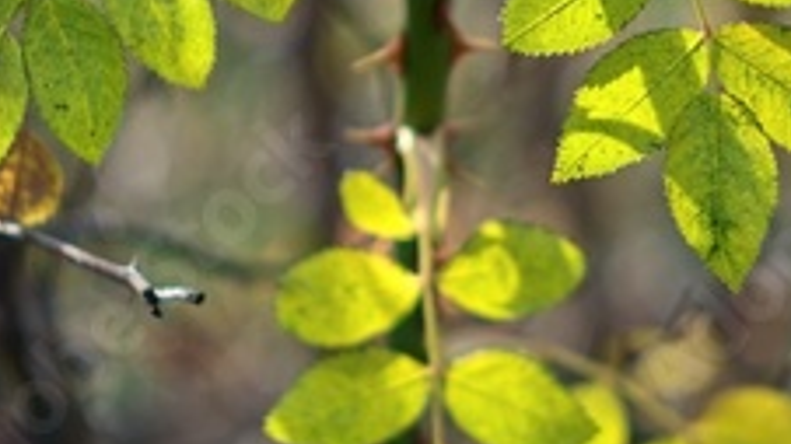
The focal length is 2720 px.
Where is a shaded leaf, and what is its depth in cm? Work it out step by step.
Pixel: (722, 183)
Endpoints: (705, 92), (733, 288)
Size in pixels = √((733 − 705)² + (288 − 92)²) = 198 px
Real size ≈ 2.2 cm
Distance = focal length × real size ÷ size in pixels = 2720 × 2.2 ÷ 198 = 30.2 cm
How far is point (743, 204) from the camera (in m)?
0.300
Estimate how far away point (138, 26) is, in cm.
30.7
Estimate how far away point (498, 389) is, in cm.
35.2
